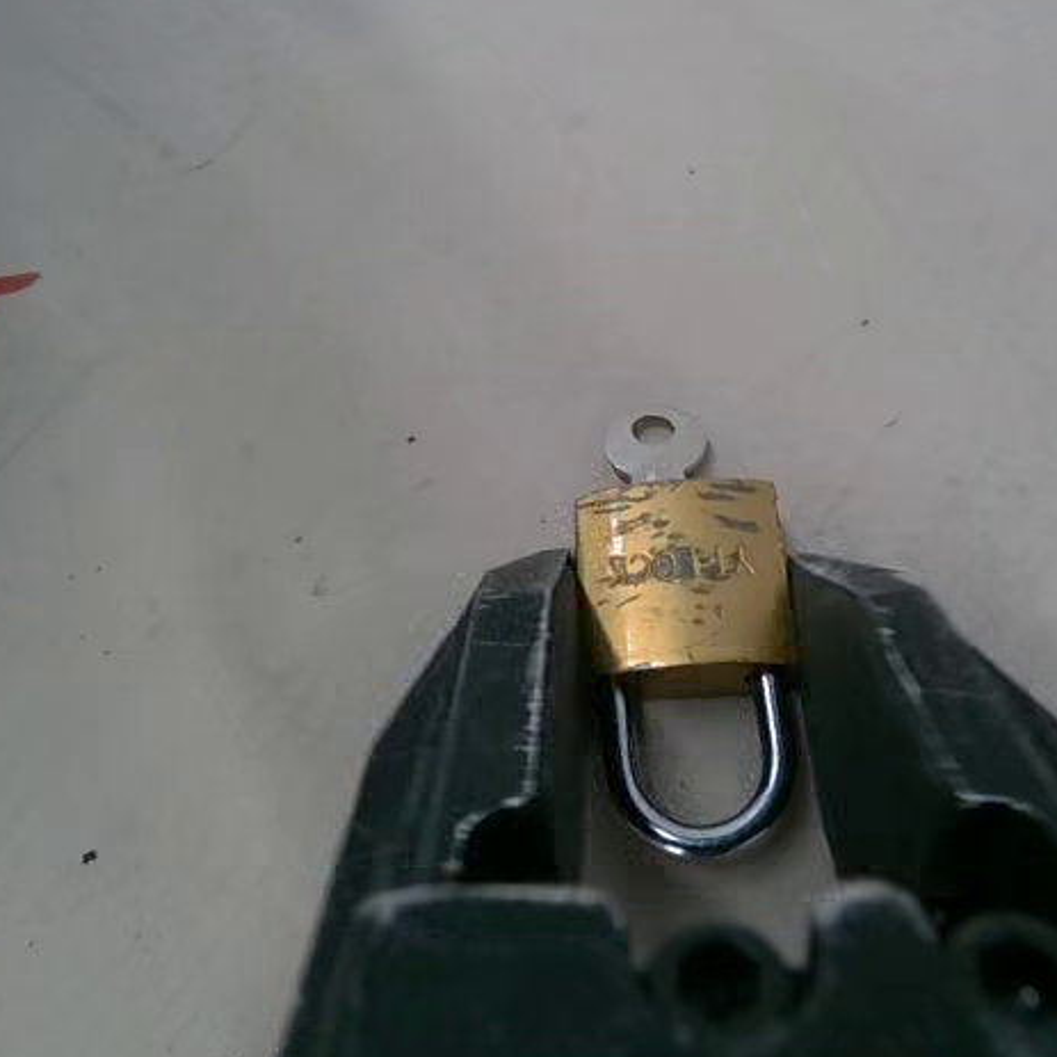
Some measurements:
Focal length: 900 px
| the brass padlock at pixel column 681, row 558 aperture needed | 22 mm. |
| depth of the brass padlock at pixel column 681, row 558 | 99 mm. |
